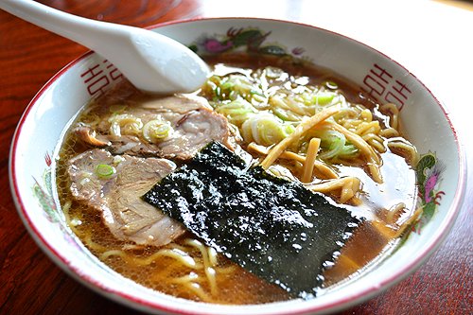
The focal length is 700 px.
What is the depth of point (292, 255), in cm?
27.9
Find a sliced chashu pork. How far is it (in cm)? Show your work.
Pixel: (166, 110)
Opposite edges: (74, 131), (227, 123)
Span in pixels = √((227 - 74)² + (131 - 123)²) = 153 px
Real span ≈ 7.3 cm
Depth = focal length × real span / span in pixels = 700 × 7.3 / 153 = 33.4 cm
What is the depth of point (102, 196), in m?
0.30
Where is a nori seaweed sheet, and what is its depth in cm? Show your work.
Pixel: (256, 218)
Opposite edges: (167, 176), (334, 255)
Span in pixels = √((334 - 167)² + (255 - 176)²) = 185 px
Real span ≈ 7.7 cm
Depth = focal length × real span / span in pixels = 700 × 7.7 / 185 = 29.1 cm
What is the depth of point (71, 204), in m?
0.30
